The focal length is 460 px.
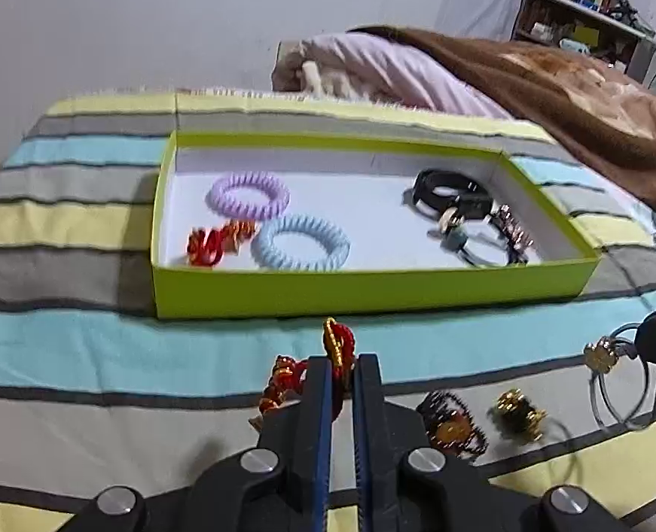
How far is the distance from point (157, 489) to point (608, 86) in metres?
1.446

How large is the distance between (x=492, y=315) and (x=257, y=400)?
0.499ft

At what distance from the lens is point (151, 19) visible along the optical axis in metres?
1.096

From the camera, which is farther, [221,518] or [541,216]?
[541,216]

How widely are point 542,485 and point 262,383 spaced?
0.143 meters

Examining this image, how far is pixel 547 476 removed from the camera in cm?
18.9

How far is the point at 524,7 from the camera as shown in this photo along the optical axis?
2.098m

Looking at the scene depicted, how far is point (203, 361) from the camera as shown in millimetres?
212

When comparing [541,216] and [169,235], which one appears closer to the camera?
[169,235]

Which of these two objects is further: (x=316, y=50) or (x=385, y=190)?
(x=316, y=50)

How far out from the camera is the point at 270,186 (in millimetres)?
325

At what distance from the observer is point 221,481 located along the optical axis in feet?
0.218

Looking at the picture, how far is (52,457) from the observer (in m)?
0.158

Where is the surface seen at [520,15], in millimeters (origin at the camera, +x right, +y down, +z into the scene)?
(1061, -1383, 2135)

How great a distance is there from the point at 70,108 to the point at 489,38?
2.290 m

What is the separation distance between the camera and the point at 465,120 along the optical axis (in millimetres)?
515

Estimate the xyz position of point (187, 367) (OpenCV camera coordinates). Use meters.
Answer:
(-0.066, 0.048, 0.208)

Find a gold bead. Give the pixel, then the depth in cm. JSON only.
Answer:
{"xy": [602, 356], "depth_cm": 17.8}
